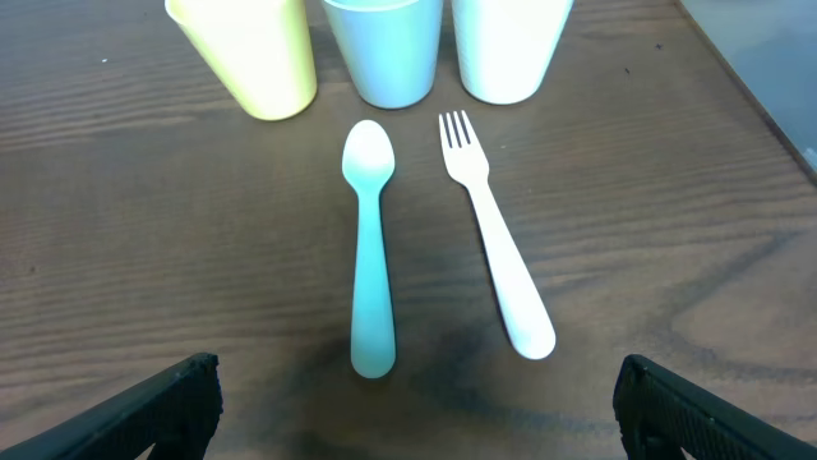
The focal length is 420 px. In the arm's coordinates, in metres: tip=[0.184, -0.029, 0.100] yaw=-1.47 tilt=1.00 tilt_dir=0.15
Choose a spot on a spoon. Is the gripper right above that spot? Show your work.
Spoon: at (370, 256)
Spot straight below the gripper: (424, 428)
Gap right in the image: about -0.029 m
Gap up in the image: about 0.086 m
Image right, in the arm's axes = (cos(yaw), sin(yaw)) = (cos(-1.47), sin(-1.47)) = (0.101, -0.995)
Image up, in the arm's axes = (-sin(yaw), cos(yaw)) = (0.995, 0.101)
Move = gap right * image right + gap up * image up = -0.029 * (0.101, -0.995) + 0.086 * (0.995, 0.101) = (0.083, 0.038) m
New position = tip + move = (0.184, -0.029) + (0.083, 0.038) = (0.267, 0.009) m
Distance to move = sqrt(0.083^2 + 0.038^2) = 0.091 m
Lined up (within 0.02 m)? 0.091 >= 0.02, so no
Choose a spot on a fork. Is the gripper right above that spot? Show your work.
Fork: at (497, 243)
Spot straight below the gripper: (424, 428)
Gap right in the image: about 0.040 m
Gap up in the image: about 0.091 m
Image right, in the arm's axes = (cos(yaw), sin(yaw)) = (cos(-1.47), sin(-1.47)) = (0.101, -0.995)
Image up, in the arm's axes = (-sin(yaw), cos(yaw)) = (0.995, 0.101)
Move = gap right * image right + gap up * image up = 0.040 * (0.101, -0.995) + 0.091 * (0.995, 0.101) = (0.095, -0.031) m
New position = tip + move = (0.184, -0.029) + (0.095, -0.031) = (0.279, -0.060) m
Distance to move = sqrt(0.095^2 + (-0.031)^2) = 0.100 m
Lined up (within 0.02 m)? 0.100 >= 0.02, so no
